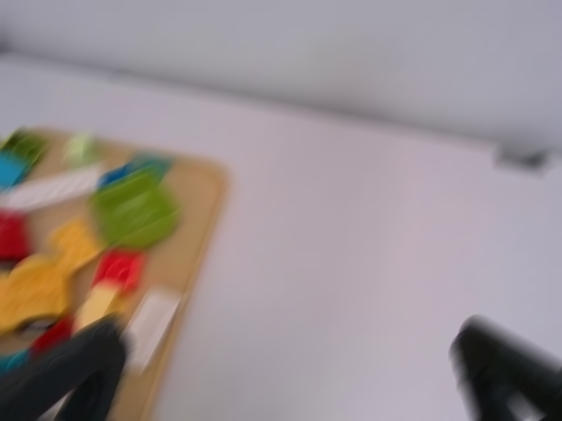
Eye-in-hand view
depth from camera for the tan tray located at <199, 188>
around 387 mm

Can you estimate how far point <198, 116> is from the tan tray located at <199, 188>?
around 120 mm

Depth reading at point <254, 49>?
around 435 mm

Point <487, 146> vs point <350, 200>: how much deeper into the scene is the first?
around 92 mm

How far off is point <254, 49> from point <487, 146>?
around 352 mm

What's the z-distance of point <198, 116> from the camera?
around 451 mm

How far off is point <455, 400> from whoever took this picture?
around 292 mm

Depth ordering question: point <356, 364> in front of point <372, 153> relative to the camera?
yes

